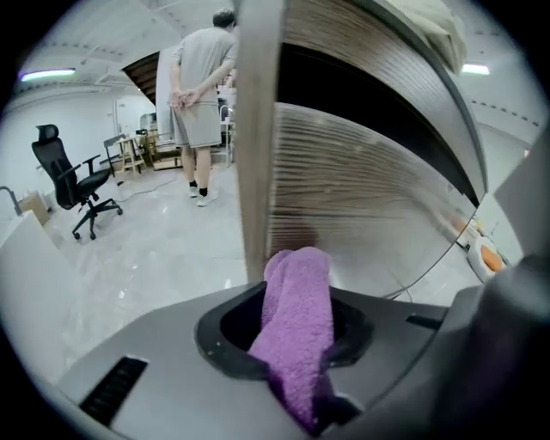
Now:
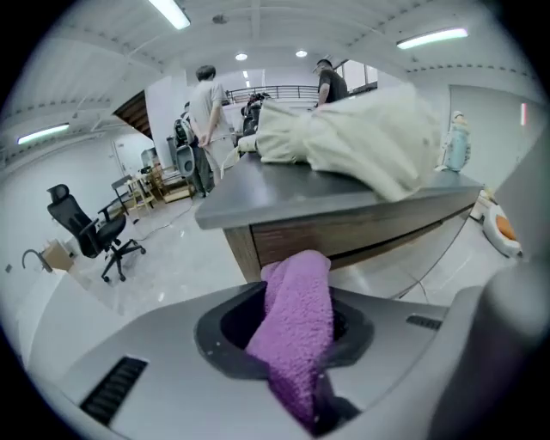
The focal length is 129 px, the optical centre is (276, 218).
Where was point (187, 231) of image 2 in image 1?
[170, 200]
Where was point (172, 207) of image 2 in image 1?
[160, 175]
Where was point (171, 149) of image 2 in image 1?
[172, 116]
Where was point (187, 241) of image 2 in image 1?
[168, 208]
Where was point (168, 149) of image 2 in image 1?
[168, 116]
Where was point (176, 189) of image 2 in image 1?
[168, 158]
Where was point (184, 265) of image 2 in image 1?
[158, 232]
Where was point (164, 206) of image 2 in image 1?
[152, 173]
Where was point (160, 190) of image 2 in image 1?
[151, 156]
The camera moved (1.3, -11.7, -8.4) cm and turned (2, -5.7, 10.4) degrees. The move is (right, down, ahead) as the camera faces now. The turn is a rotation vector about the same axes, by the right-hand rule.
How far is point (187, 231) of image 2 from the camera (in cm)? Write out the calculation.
In image 1: (170, 200)
Lens distortion: too large to triangulate
Depth ≈ 135.2 cm
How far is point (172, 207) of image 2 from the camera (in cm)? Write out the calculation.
In image 1: (160, 175)
Lens distortion: too large to triangulate
Depth ≈ 200.4 cm
